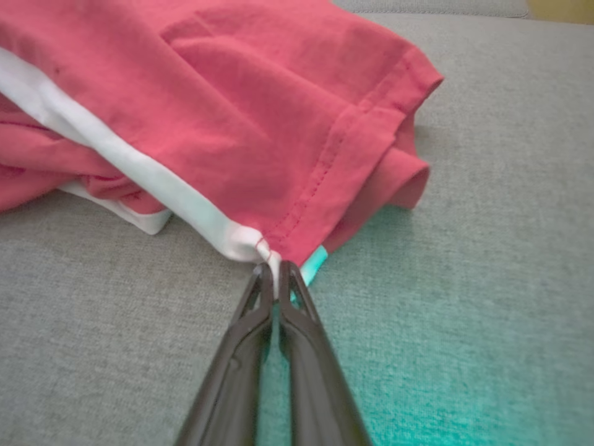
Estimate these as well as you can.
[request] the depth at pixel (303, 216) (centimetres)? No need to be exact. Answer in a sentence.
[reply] Pixel (303, 216) sits 11 centimetres from the camera.
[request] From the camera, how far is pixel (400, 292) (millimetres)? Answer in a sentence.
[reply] In camera coordinates, pixel (400, 292) has a depth of 103 millimetres.
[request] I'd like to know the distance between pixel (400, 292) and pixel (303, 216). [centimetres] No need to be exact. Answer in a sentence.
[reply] A string stretched from pixel (400, 292) to pixel (303, 216) would measure 4 centimetres.
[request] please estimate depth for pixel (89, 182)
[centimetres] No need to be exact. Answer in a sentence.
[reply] Seen from the camera, pixel (89, 182) lies at a depth of 11 centimetres.
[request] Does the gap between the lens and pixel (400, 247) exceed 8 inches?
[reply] No
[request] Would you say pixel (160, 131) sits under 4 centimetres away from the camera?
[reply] No
